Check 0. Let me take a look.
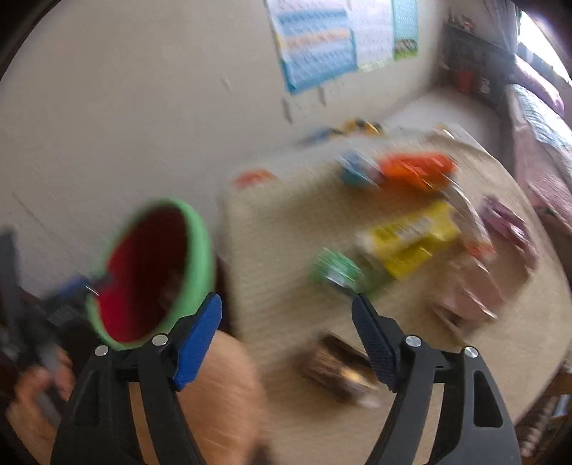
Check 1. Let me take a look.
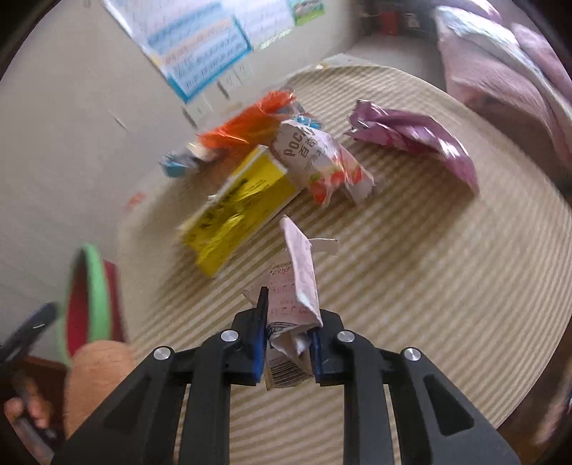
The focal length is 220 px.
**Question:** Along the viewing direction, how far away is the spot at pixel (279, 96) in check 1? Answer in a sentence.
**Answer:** That's 20.4 cm.

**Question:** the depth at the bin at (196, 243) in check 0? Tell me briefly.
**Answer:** About 25.5 cm from the camera.

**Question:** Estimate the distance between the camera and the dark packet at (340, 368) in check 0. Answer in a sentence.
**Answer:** It's about 16.7 cm away.

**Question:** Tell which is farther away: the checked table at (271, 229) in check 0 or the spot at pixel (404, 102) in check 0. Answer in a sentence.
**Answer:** My answer is the spot at pixel (404, 102) in check 0.

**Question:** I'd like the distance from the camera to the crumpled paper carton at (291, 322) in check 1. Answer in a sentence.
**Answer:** It's about 8.6 cm away.

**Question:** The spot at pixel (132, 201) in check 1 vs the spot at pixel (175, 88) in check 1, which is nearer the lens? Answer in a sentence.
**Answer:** The closer one is the spot at pixel (132, 201) in check 1.

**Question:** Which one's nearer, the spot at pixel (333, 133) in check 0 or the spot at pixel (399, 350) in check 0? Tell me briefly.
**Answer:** Should be the spot at pixel (399, 350) in check 0.

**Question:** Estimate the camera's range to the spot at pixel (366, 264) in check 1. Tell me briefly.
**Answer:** 16.0 cm or so.

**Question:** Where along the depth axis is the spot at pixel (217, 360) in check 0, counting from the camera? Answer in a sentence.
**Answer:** I'd estimate 16.2 cm.

